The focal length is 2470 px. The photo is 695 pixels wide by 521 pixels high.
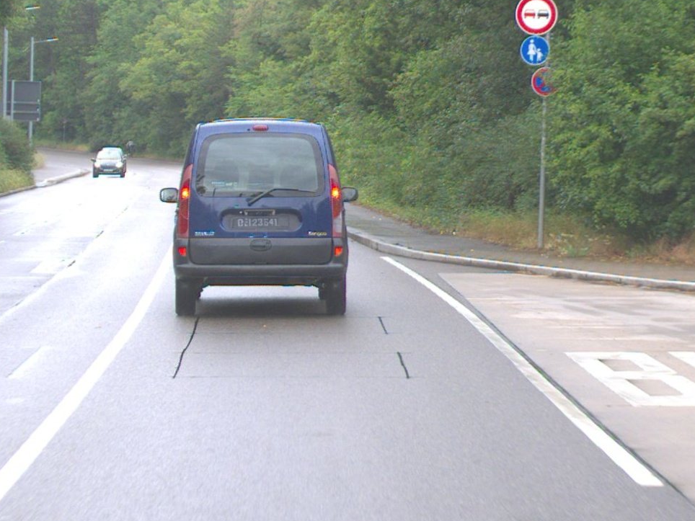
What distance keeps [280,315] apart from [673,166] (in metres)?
11.0

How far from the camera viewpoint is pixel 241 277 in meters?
21.9

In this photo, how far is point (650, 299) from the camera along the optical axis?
2522 centimetres

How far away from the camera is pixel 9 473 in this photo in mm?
11723

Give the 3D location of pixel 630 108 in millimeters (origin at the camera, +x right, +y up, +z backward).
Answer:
(3734, 1994, -32508)

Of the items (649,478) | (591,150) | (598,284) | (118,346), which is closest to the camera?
(649,478)

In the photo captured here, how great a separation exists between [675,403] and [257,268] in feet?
24.0

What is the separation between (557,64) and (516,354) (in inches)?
758

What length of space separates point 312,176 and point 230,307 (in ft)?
7.82

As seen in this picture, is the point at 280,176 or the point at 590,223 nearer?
the point at 280,176

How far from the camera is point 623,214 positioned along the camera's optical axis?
112 ft

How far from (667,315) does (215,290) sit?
14.1 feet

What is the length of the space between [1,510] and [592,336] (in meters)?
10.4

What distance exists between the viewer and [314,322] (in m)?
22.0

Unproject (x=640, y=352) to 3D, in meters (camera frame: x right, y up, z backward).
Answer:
(2.25, -0.71, -18.97)

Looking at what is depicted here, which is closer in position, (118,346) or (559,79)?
(118,346)

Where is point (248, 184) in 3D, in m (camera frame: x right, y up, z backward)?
(-0.89, 0.67, -22.08)

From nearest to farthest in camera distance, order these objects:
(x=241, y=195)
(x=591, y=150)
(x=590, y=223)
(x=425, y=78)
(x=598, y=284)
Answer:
(x=241, y=195) < (x=598, y=284) < (x=591, y=150) < (x=590, y=223) < (x=425, y=78)

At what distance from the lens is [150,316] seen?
22.5 metres

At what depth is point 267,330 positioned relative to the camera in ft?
68.7

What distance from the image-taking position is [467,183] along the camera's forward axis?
49.0m

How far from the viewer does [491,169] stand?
45.0 metres

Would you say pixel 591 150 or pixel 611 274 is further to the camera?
pixel 591 150
